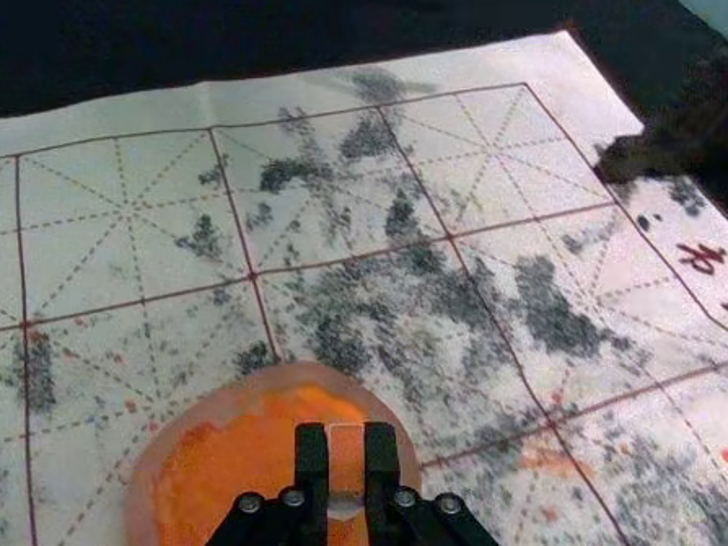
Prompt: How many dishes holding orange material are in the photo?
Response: One

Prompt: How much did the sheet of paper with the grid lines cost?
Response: Can't tell from the photo

Prompt: Who's closer to the camera, the spot at column 347, row 452 or the round dish at column 142, row 514?
Response: The spot at column 347, row 452.

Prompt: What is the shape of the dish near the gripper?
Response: Round

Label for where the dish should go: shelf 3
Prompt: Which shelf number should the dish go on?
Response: Shelf 3

